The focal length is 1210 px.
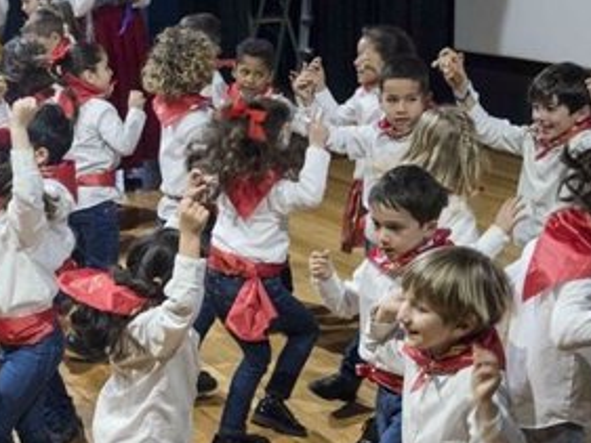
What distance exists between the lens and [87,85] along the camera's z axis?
14.7 ft

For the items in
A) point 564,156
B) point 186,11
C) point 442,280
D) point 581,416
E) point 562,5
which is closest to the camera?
point 442,280

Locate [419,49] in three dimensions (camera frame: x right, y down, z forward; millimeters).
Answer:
(902, -1257, 8960)

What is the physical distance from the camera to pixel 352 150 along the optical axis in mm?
4043

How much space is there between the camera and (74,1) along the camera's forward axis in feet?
21.5

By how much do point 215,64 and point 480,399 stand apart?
2470 mm

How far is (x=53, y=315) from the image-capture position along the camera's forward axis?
3.19 meters

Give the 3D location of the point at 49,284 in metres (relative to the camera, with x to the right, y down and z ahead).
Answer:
(-0.64, 0.16, 3.12)

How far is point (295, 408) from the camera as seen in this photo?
4202mm

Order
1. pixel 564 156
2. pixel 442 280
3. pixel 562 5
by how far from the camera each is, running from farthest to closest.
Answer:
pixel 562 5 → pixel 564 156 → pixel 442 280

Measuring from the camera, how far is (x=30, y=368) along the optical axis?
312 cm

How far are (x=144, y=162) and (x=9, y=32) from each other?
2062 mm

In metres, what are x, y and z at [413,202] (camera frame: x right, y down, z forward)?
(0.27, -0.04, 2.76)

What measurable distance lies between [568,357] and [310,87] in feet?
5.36

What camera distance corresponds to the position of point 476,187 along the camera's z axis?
3.29 m

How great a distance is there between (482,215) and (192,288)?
4529 mm

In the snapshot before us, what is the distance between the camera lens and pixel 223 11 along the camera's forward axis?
943 centimetres

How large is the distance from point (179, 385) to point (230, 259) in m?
1.14

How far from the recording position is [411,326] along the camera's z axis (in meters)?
2.21

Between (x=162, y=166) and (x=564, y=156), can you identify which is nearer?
(x=564, y=156)

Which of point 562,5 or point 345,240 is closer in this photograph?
point 345,240

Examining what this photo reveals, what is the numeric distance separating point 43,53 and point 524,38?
436cm

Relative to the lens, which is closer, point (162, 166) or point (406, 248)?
point (406, 248)
